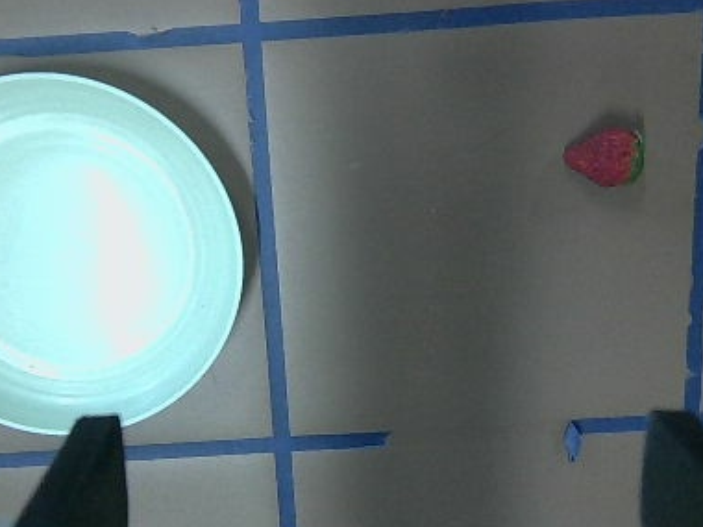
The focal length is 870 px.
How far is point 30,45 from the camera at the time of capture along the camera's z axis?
0.44 m

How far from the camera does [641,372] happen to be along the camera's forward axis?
1.651 ft

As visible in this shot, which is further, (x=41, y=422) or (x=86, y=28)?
(x=41, y=422)

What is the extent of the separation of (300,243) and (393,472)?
5.93 inches

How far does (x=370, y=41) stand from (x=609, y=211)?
0.16 m

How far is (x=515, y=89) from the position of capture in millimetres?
452

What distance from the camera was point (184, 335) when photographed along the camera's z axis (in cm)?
47.5

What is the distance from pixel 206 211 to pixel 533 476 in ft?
0.81

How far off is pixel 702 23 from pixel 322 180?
21.1 cm

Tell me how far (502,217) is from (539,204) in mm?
21

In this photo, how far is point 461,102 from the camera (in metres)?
0.45

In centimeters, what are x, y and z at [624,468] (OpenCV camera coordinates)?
(16.0, 12.1, 52.2)

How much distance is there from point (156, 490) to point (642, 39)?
1.219ft

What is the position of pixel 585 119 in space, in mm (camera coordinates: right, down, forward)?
(123, -76, 458)

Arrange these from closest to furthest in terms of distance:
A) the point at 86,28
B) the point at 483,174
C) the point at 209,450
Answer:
the point at 86,28, the point at 483,174, the point at 209,450

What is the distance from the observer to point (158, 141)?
0.44 meters

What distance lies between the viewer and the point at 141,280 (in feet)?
1.54

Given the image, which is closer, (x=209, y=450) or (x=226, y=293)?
(x=226, y=293)

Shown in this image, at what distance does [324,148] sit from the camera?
458mm

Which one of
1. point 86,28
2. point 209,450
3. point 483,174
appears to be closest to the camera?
point 86,28

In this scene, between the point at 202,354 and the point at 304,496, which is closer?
the point at 202,354

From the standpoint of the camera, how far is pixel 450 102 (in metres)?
0.45

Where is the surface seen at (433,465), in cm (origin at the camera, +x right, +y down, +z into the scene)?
(4.8, 11.8, 51.7)
